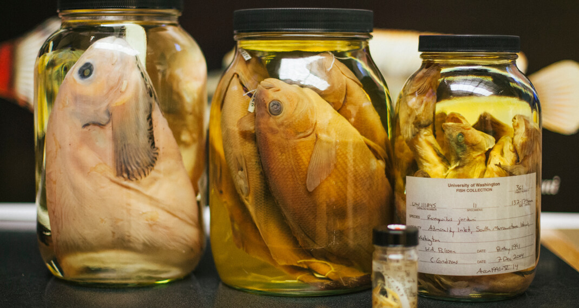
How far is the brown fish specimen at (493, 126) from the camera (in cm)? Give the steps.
Opposite edges: (479, 116), (512, 137)
Actual size ~ 3.1 cm
Size in the image = sqrt((512 - 479)**2 + (137 - 116)**2) = 39 px
Focal length ~ 1130 px
Distance = focal length * actual size / size in the image = 1130 * 3.1 / 39 = 89.8 cm
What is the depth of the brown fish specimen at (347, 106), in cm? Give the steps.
Opposite edges: (307, 65), (390, 148)
Actual size ~ 9.6 cm
Size in the image = sqrt((390 - 307)**2 + (148 - 65)**2) = 117 px
Distance = focal length * actual size / size in the image = 1130 * 9.6 / 117 = 92.7 cm
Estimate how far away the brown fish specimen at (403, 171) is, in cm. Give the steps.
Opposite edges: (402, 135), (402, 224)
Actual size ~ 7.3 cm
Size in the image = 224 - 135 = 89 px
Distance = focal length * actual size / size in the image = 1130 * 7.3 / 89 = 92.7 cm
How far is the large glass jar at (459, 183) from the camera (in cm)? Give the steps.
Opposite edges: (468, 34), (468, 300)
Actual size ~ 21.2 cm
Size in the image = 300 - 34 = 266 px
Distance = focal length * actual size / size in the image = 1130 * 21.2 / 266 = 90.1 cm
